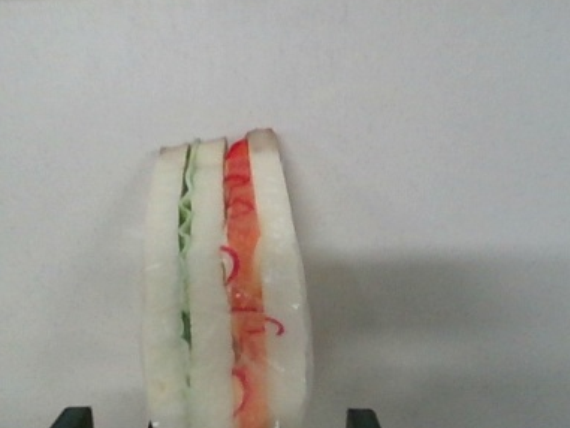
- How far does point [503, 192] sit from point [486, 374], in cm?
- That's roughly 7.6 cm.
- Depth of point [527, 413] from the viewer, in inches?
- Roughly 9.6 in.
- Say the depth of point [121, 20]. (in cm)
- It's 22.6 cm away.
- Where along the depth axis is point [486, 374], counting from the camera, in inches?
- Approximately 9.6 in.
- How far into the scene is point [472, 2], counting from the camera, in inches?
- Approximately 9.0 in.
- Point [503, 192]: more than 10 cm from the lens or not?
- Yes
